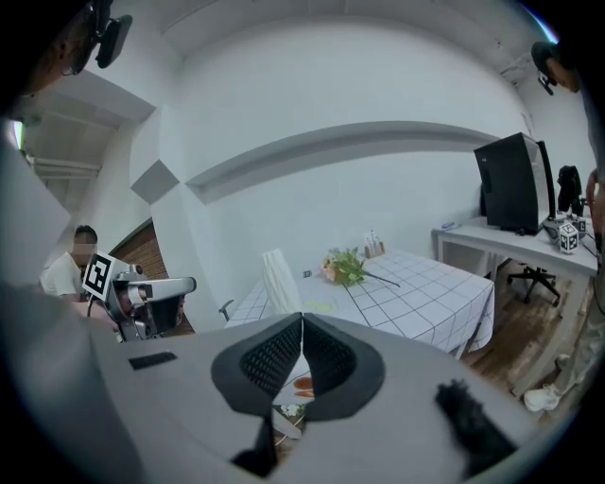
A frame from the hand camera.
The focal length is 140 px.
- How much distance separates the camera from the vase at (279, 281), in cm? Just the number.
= 30.5
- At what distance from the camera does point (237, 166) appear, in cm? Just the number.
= 82.4
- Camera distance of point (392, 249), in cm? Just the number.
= 73.2
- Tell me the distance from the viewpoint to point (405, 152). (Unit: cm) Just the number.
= 77.4
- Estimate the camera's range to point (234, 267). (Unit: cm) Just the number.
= 96.8
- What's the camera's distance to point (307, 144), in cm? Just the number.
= 79.1
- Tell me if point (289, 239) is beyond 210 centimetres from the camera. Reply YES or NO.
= NO
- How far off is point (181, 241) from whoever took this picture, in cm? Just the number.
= 76.6
